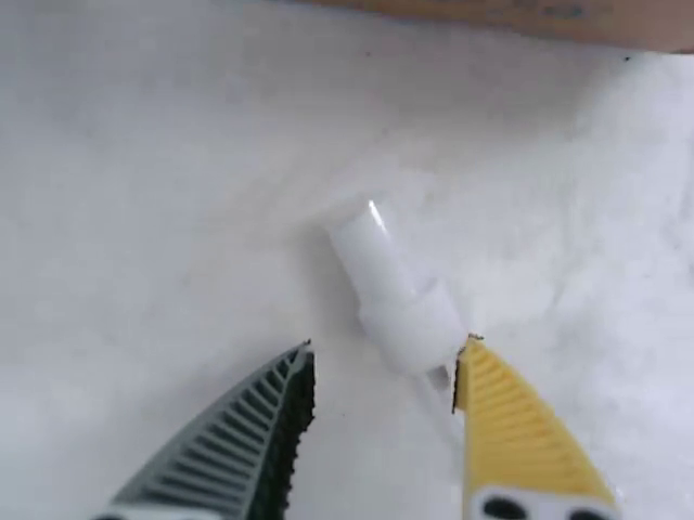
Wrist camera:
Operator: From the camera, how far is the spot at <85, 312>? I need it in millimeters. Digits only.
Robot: 137
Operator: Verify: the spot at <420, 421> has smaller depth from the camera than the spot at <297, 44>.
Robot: No
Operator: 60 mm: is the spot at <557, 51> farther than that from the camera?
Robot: Yes
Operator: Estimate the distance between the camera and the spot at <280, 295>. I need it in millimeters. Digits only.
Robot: 143
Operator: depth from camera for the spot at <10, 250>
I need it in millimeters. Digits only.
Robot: 130
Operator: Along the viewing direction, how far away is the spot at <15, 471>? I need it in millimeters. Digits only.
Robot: 140
